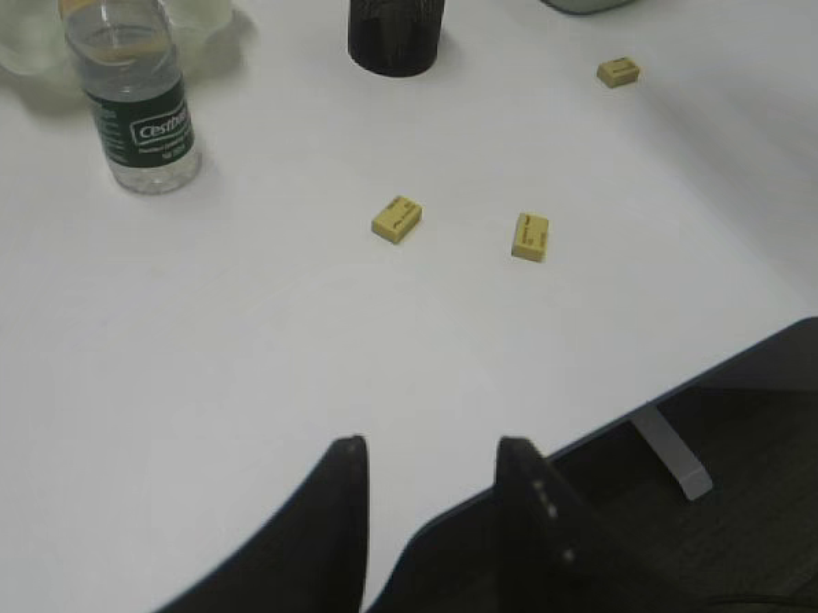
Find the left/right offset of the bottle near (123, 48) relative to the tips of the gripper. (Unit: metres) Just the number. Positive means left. 0.167
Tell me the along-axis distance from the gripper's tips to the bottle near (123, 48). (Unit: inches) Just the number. 12.0
